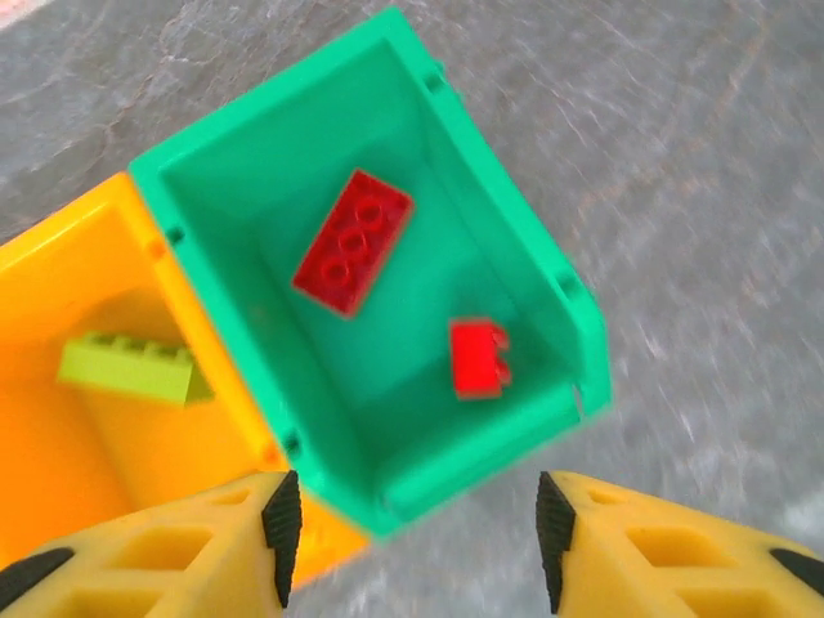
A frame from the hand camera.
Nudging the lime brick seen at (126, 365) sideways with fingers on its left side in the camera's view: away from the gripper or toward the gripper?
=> toward the gripper
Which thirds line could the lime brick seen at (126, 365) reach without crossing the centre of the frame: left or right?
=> left
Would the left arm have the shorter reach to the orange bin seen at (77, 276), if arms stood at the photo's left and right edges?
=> yes
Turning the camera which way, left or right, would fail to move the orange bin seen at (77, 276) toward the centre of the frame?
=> right
